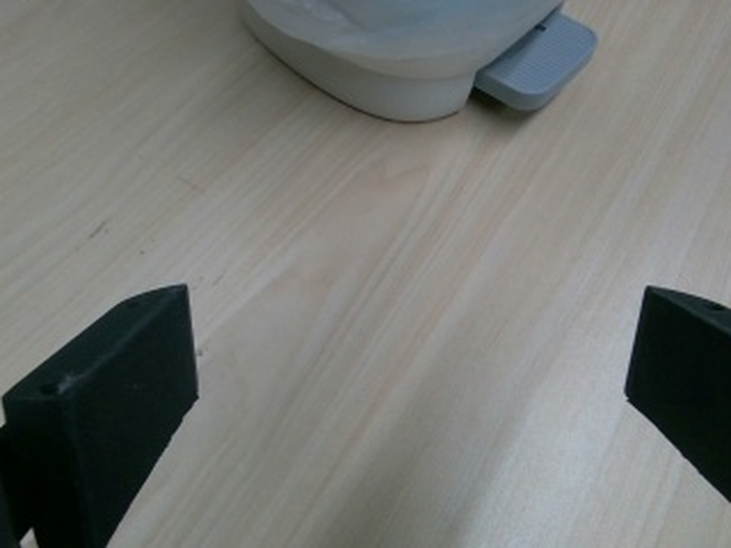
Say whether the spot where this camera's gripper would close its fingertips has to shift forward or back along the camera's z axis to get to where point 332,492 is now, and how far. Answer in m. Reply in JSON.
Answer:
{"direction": "forward", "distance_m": 0.071}

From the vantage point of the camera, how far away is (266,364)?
205 millimetres

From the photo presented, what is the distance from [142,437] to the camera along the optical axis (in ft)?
0.251

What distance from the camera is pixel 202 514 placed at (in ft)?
0.589

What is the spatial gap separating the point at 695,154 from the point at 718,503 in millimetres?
176

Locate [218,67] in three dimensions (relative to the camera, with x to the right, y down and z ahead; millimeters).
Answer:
(-84, -119, 284)

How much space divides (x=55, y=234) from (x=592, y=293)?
250mm

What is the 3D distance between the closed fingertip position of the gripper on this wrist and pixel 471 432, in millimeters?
104

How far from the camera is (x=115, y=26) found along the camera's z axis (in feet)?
0.984

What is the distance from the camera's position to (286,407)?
0.649 feet

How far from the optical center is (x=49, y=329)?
0.209 metres

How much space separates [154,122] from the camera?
26.4cm

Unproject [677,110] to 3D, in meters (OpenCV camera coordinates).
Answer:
(0.177, -0.093, 0.279)

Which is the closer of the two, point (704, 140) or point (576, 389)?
point (576, 389)

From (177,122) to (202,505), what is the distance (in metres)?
0.190

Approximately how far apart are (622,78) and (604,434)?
0.210m

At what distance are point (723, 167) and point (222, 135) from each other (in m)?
0.265

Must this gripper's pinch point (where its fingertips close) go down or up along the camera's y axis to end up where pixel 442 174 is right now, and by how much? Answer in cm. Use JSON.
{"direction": "up", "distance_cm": 5.8}

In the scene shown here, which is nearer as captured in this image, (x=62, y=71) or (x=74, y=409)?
(x=74, y=409)

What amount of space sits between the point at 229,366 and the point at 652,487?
0.171 meters

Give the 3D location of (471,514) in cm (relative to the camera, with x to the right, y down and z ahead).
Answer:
(3.9, 8.9, 18.2)

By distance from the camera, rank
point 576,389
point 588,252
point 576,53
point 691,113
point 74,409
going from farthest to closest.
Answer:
point 691,113 → point 576,53 → point 588,252 → point 576,389 → point 74,409

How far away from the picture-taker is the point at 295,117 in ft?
0.878

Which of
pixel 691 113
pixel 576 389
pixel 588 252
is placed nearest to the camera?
pixel 576 389

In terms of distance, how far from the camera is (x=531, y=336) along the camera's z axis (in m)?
0.214

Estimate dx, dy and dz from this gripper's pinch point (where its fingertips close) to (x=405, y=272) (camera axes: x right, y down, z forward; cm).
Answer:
(0.8, -0.8, 11.4)

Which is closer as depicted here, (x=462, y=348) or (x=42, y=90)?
(x=462, y=348)
